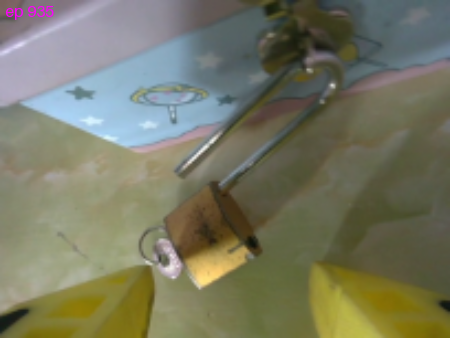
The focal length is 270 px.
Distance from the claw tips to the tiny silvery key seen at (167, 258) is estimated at 3 cm.
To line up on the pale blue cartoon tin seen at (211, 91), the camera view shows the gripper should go up.
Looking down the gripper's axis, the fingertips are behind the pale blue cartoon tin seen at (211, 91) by 2 cm.
